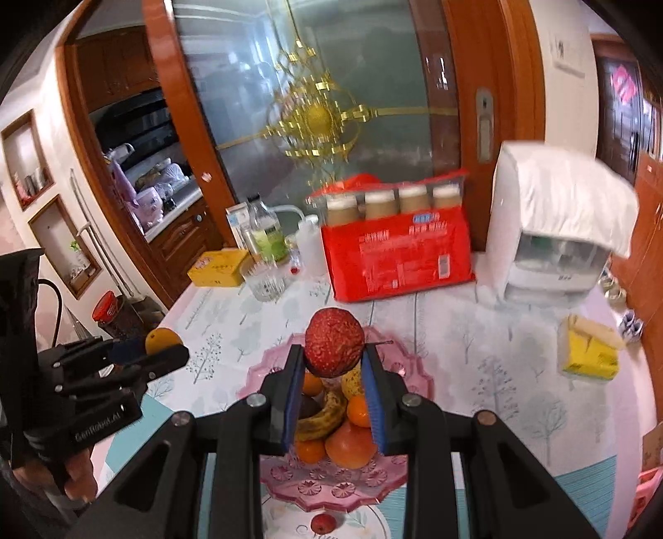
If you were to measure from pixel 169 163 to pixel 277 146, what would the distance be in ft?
4.55

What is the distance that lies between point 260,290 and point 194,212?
50.51 inches

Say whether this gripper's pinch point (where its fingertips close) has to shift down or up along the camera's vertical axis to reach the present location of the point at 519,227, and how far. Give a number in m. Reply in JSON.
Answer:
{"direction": "up", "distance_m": 0.123}

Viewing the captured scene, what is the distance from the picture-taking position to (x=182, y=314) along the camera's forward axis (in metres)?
0.60

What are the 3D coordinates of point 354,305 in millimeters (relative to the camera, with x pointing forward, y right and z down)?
(511, 45, 41)

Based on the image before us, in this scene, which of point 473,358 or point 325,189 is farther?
point 325,189

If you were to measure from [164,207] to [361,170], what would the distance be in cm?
135.2

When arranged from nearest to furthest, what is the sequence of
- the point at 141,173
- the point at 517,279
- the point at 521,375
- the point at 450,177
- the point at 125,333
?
1. the point at 521,375
2. the point at 517,279
3. the point at 450,177
4. the point at 125,333
5. the point at 141,173

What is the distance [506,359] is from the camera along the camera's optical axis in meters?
0.34

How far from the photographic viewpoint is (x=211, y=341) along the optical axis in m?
0.51

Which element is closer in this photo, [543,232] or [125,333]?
[543,232]

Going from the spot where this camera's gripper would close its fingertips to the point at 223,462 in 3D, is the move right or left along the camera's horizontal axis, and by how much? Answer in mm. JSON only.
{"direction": "left", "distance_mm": 30}

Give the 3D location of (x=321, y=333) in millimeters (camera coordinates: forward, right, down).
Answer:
(116, -5, 23)

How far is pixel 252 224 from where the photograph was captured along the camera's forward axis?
0.59m

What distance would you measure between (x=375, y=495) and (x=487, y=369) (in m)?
0.27

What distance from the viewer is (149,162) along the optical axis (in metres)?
1.43

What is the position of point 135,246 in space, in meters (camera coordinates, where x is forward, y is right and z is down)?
(1.008, -1.017, -0.201)

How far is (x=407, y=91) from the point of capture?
1.270 ft

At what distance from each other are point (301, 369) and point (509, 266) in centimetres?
40.5

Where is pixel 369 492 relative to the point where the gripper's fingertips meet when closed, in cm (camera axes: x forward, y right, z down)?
(8.6, 4.1, 19.9)

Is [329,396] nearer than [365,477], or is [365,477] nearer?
[365,477]

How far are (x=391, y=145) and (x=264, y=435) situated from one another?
565mm

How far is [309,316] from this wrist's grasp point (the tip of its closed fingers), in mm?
387

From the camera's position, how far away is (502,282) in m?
0.39

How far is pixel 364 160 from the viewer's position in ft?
1.71

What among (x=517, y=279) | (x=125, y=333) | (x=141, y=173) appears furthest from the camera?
(x=141, y=173)

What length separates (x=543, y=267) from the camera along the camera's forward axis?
31.8 cm
